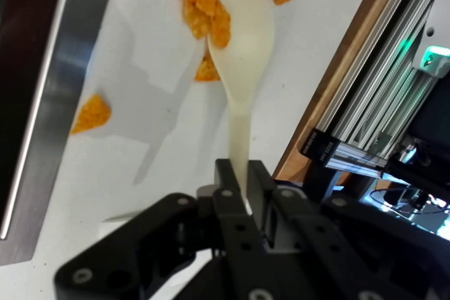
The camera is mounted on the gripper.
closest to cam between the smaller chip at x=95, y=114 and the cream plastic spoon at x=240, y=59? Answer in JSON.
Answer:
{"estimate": "smaller chip"}
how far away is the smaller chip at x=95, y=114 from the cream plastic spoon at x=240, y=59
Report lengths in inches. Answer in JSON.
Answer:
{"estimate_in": 3.3}
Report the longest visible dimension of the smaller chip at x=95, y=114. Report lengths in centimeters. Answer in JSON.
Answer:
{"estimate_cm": 1.9}
